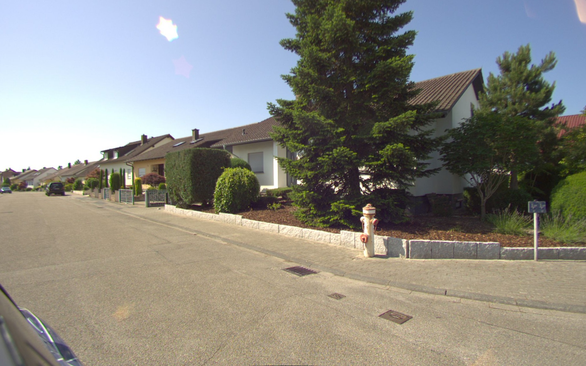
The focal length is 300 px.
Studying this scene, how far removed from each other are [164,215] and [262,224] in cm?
745

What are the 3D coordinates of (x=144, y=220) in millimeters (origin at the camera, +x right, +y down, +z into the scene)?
(-6294, 1663, 13329)

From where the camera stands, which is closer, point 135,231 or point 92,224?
point 135,231

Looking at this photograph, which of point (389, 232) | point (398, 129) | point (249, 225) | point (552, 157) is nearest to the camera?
point (389, 232)

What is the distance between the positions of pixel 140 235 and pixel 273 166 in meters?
9.73

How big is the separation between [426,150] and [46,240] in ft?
37.5

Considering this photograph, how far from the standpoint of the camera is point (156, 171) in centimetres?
3350

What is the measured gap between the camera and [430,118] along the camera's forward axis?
8.89m

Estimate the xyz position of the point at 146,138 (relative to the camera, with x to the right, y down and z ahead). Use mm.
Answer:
(-23503, -6912, 50434)

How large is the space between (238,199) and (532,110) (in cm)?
1098

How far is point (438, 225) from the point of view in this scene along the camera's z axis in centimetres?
840

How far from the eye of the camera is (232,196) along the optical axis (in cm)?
1201

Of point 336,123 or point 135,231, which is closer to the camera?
point 336,123

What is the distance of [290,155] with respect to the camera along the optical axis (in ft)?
55.7

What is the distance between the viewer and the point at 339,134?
8.08m

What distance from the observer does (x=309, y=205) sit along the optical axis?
9225 millimetres

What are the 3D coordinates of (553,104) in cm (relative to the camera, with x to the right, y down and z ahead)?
(913, -260, 1049)

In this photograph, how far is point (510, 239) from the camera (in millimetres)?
6401

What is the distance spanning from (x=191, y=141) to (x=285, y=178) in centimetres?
2031

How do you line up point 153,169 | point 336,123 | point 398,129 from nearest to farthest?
point 398,129, point 336,123, point 153,169

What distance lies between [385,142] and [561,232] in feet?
13.6

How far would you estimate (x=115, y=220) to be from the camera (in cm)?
1346

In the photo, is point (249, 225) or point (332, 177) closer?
point (332, 177)
